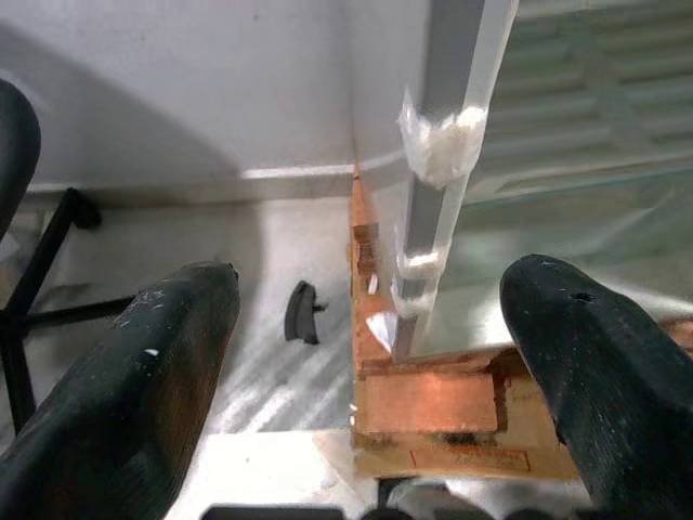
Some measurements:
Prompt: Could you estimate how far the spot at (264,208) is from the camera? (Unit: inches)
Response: Around 36.6 in

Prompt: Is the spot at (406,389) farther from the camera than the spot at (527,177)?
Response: Yes

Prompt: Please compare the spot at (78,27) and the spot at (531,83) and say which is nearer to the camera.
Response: The spot at (531,83)

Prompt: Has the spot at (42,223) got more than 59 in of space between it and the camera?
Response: No

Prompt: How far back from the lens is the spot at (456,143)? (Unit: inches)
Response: Around 7.4 in

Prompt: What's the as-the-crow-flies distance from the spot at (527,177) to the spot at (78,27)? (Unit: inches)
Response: Around 24.9 in

